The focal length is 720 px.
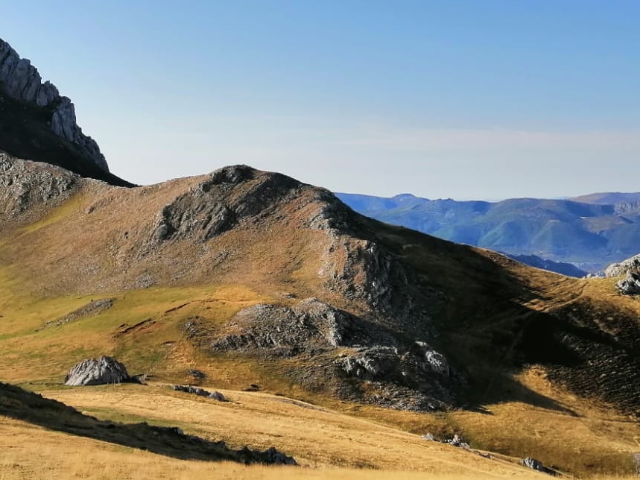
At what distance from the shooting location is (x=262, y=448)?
46822mm

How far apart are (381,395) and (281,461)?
1543 inches

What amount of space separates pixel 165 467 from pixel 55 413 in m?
14.3

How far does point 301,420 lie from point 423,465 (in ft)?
46.6

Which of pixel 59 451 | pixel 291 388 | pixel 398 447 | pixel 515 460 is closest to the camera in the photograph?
pixel 59 451

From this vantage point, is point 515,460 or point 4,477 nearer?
point 4,477

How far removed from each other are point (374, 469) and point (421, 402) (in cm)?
3744

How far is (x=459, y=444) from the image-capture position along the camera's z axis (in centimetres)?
6870

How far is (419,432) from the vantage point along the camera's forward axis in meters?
75.1

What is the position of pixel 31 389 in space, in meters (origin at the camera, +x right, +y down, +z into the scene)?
(-26.19, 13.57, 63.96)

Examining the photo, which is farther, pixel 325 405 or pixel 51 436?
pixel 325 405

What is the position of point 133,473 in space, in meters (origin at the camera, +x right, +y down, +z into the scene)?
(-8.14, 10.08, 31.42)

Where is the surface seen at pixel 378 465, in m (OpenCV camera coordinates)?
(3.42, 14.13, 47.91)

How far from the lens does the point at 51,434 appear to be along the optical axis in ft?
124

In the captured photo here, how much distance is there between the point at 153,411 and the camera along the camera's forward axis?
54884 millimetres

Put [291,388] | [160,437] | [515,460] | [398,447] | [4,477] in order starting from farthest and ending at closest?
[291,388] → [515,460] → [398,447] → [160,437] → [4,477]

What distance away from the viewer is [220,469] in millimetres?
35869

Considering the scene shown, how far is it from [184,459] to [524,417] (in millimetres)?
53411

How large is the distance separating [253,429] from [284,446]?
4754 millimetres

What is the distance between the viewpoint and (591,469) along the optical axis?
239ft

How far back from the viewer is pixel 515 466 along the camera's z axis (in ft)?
205

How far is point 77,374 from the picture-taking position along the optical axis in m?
70.2
